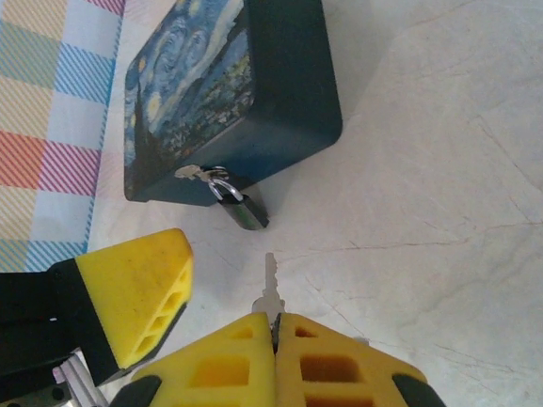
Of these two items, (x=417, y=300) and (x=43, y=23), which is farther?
(x=43, y=23)

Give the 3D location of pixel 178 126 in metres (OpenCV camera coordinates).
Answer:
(-0.060, -0.050, 0.239)

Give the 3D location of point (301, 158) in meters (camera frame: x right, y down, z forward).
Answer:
(0.021, -0.031, 0.253)

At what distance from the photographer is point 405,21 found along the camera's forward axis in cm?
20.7

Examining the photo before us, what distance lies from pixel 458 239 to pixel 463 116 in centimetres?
5.9

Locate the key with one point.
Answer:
(270, 285)

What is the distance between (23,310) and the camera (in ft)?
0.522

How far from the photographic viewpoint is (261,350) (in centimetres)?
7.2

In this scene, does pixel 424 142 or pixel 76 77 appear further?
pixel 76 77

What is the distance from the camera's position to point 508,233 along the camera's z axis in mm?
158

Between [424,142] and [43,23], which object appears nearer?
[424,142]

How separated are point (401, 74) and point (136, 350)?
194mm

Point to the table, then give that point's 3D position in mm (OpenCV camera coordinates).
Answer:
(443,205), at (84, 1, 180)

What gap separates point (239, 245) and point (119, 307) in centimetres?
14.4

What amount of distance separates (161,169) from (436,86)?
0.578ft

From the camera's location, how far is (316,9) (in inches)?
9.80

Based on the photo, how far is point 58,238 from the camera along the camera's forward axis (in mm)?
658

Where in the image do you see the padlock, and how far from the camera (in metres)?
(243, 207), 0.258 metres

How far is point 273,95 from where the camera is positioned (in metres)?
0.189

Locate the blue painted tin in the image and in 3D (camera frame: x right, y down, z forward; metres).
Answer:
(227, 83), at (-0.024, -0.066, 0.200)

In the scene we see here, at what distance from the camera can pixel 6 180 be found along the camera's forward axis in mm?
601
